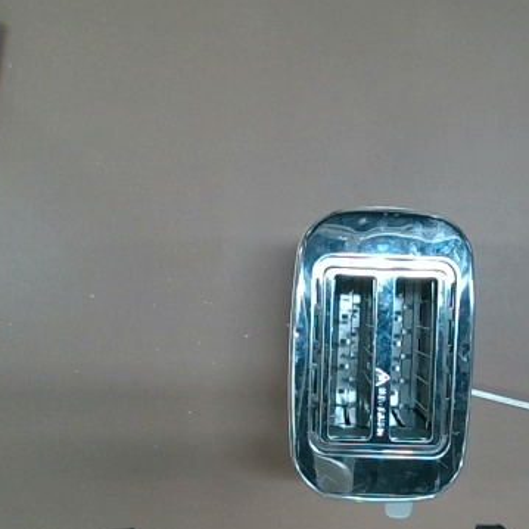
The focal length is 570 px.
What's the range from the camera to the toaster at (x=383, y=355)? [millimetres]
486 mm.
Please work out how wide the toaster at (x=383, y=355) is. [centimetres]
15.4 cm.
